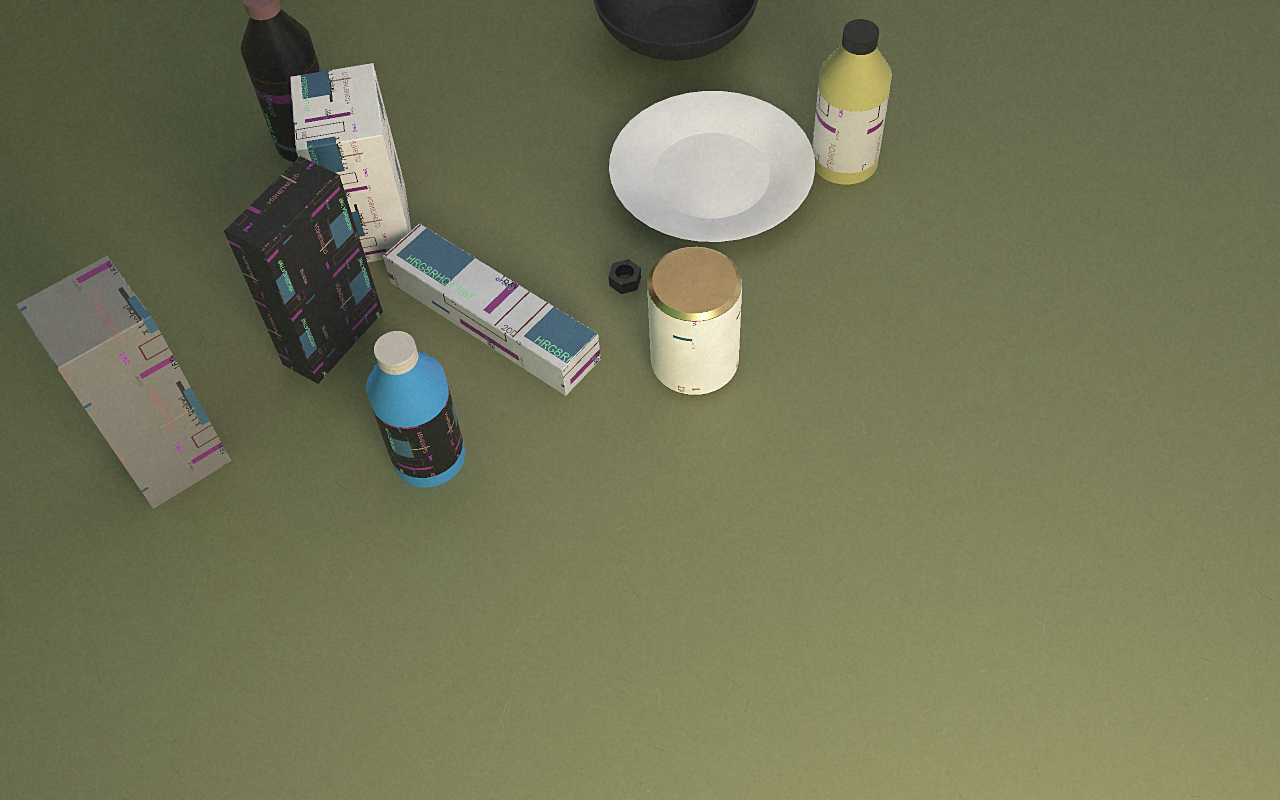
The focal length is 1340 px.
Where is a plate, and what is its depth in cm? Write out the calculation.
Position in the image: (712, 166)
Edges: (609, 166), (814, 166)
Span in the image = 814 − 609 = 205 px
Physical span ≈ 18.8 cm
Distance from the camera = focal length × physical span ÷ span in the image = 1340 × 18.8 ÷ 205 = 122.9 cm
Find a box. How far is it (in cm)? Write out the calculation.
Position in the image: (493, 308)
Edges: (473, 335), (509, 279)
Span in the image = √((509 − 473)² + (335 − 279)²) = 67 px
Physical span ≈ 5.6 cm
Distance from the camera = focal length × physical span ÷ span in the image = 1340 × 5.6 ÷ 67 = 112.0 cm
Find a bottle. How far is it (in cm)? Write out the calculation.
Position in the image: (273, 65)
Edges: (253, 86), (318, 63)
Span in the image = √((318 − 253)² + (86 − 63)²) = 69 px
Physical span ≈ 6.1 cm
Distance from the camera = focal length × physical span ÷ span in the image = 1340 × 6.1 ÷ 69 = 118.5 cm
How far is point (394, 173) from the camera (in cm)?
114.4
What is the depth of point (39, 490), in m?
1.089
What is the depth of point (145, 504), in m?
1.078
